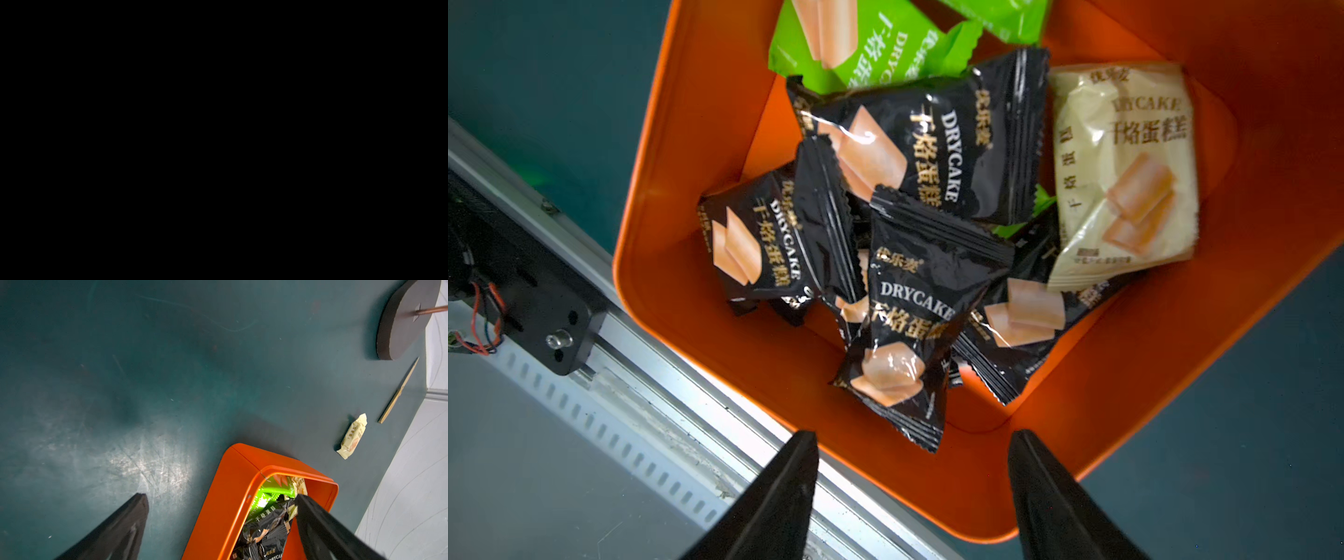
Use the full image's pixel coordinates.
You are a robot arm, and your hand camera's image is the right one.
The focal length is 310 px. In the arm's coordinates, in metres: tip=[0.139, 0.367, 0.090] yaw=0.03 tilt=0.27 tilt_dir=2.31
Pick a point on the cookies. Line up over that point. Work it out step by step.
Cookies: at (933, 301)
Spot straight below the gripper: (913, 391)
Error right in the image: about 0.007 m
Error up in the image: about 0.037 m
Image right, in the arm's axes = (cos(yaw), sin(yaw)) = (cos(0.03), sin(0.03)) = (1.000, 0.030)
Image up, in the arm's axes = (-sin(yaw), cos(yaw)) = (-0.030, 1.000)
Move = error right * image right + error up * image up = 0.007 * (1.000, 0.030) + 0.037 * (-0.030, 1.000) = (0.006, 0.037) m
New position = tip + move = (0.139, 0.367) + (0.006, 0.037) = (0.145, 0.404) m
Distance to move = sqrt(0.006^2 + 0.037^2) = 0.037 m
Lined up before the move (within 0.02 m)? 0.037 >= 0.02, so no
